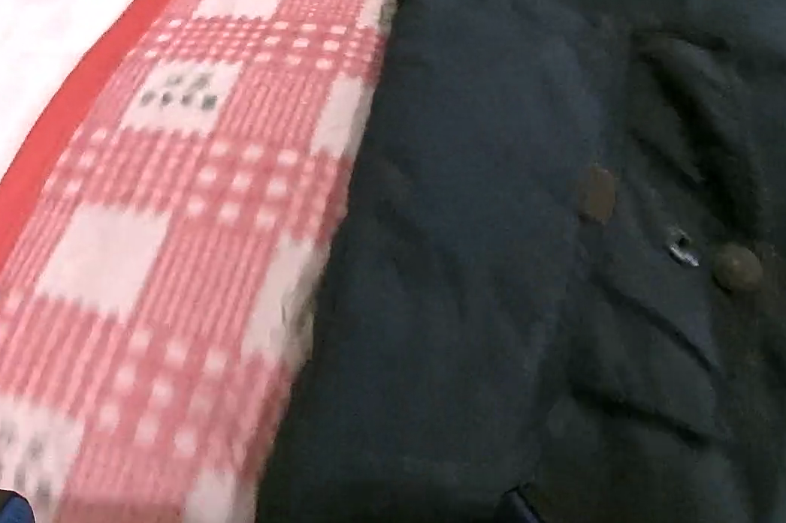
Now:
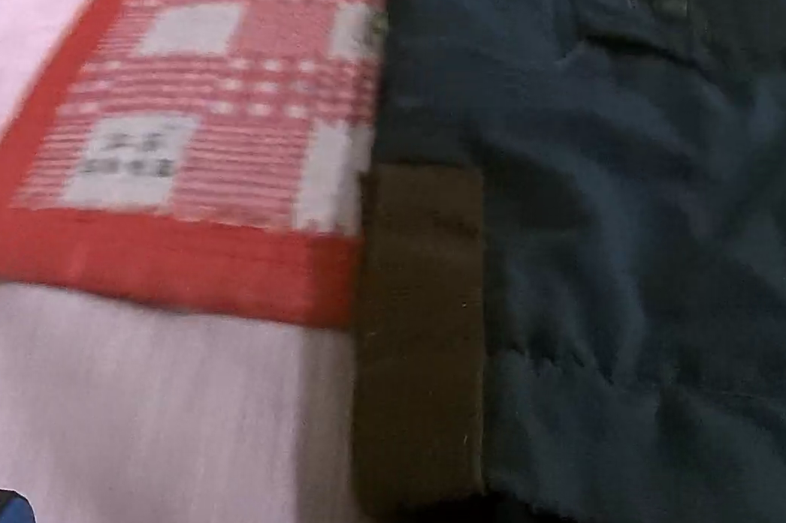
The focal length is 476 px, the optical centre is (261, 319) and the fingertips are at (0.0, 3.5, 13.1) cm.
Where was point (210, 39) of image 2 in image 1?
[117, 285]
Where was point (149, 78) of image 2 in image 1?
[45, 339]
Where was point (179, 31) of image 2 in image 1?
[89, 258]
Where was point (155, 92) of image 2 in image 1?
[47, 366]
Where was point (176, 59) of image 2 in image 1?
[76, 314]
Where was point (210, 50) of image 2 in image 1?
[113, 307]
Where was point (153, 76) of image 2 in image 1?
[49, 338]
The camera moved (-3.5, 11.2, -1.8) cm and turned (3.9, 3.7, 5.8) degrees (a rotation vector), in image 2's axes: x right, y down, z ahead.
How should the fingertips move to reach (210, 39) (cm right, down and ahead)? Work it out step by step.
Match in image 1: (117, 285)
Lens distortion: too large to triangulate
Estimated depth ≈ 18.6 cm
Right of the camera ≈ -2.3 cm
Down from the camera ≈ -12.6 cm
From the fingertips = (right, down, depth) - fingertips = (-2.3, -12.6, 18.6) - (0.0, 3.5, 13.1) = (-2.3, -16.1, 5.5) cm
Between the fingers? no
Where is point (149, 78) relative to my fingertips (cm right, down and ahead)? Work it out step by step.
Match in image 1: (45, 339)
Lens distortion: too large to triangulate
Estimated depth ≈ 18.2 cm
Right of the camera ≈ -4.8 cm
Down from the camera ≈ -10.4 cm
From the fingertips = (right, down, depth) - fingertips = (-4.8, -10.4, 18.2) - (0.0, 3.5, 13.1) = (-4.8, -13.9, 5.1) cm
Between the fingers? no
